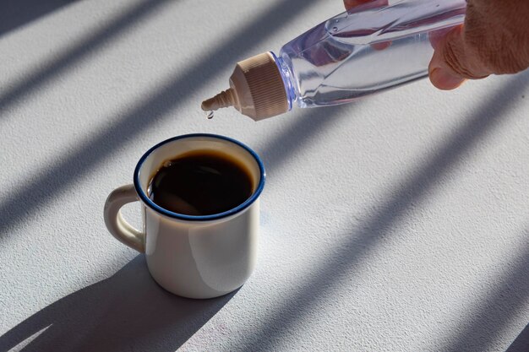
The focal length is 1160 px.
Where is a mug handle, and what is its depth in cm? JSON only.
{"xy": [119, 220], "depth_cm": 53.3}
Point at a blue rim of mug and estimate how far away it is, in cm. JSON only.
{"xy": [199, 218], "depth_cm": 49.4}
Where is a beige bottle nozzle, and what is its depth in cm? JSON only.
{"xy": [253, 89], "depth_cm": 50.1}
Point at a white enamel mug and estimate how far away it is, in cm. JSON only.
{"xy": [190, 235], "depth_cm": 50.2}
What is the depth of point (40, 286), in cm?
53.7
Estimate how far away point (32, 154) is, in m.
0.614
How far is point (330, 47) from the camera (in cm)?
56.4
